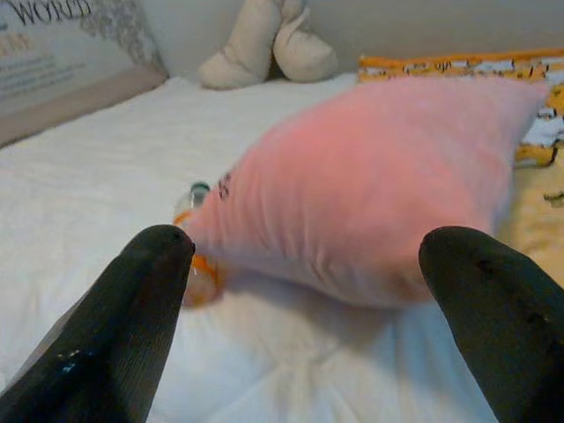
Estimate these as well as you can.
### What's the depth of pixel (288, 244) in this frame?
24.8 cm.

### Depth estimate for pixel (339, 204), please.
22.3 cm.

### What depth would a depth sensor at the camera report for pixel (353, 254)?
20.9 cm.

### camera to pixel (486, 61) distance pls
108.5 cm.

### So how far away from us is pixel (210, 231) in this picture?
31.2 cm.

